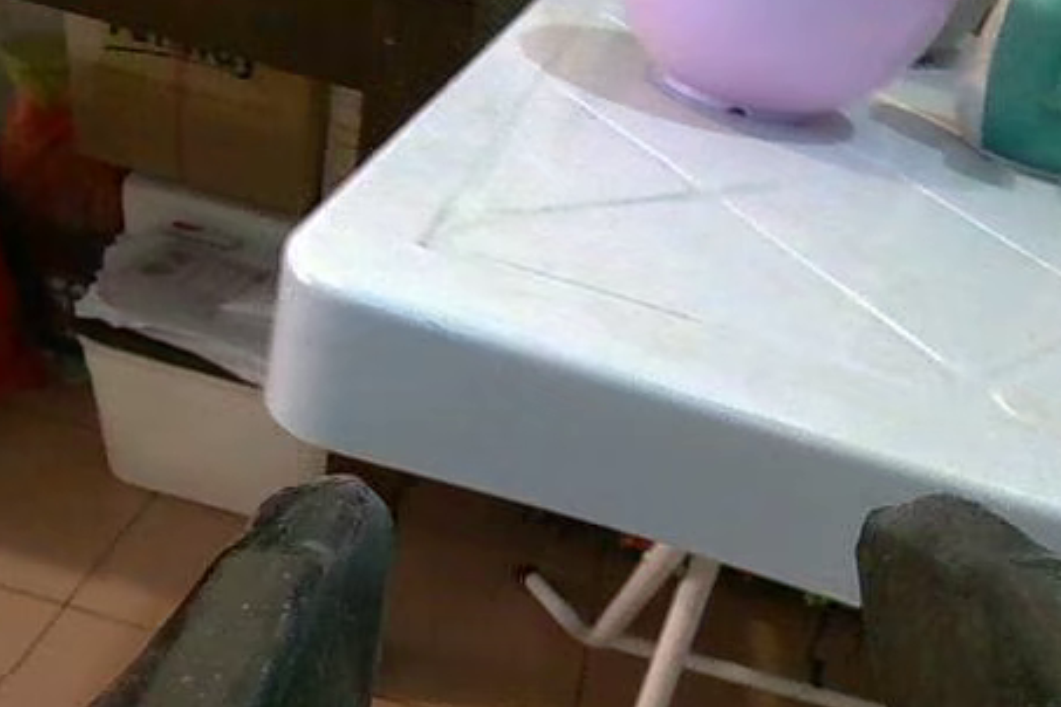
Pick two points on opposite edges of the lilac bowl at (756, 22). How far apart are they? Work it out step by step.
Real size ≈ 12.0 cm
Edges: (631, 22), (942, 22)
Size in the image = 942 - 631 = 311 px
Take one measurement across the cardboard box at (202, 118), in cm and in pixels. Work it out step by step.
Real size ≈ 30.5 cm
Edges: (70, 82), (323, 151)
Size in the image = sqrt((323 - 70)^2 + (151 - 82)^2) = 262 px
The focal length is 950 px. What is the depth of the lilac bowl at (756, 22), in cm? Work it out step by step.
Distance from the camera = focal length * real size / size in the image = 950 * 12.0 / 311 = 36.7 cm
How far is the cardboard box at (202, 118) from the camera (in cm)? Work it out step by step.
Distance from the camera = focal length * real size / size in the image = 950 * 30.5 / 262 = 110.6 cm
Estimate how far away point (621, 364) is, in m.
0.201
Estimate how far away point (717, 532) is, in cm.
21.7
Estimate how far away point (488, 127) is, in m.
0.301
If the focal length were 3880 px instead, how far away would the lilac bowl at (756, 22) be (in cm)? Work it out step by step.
Distance from the camera = focal length * real size / size in the image = 3880 * 12.0 / 311 = 149.7 cm
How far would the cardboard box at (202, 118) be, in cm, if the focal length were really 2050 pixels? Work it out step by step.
Distance from the camera = focal length * real size / size in the image = 2050 * 30.5 / 262 = 238.6 cm
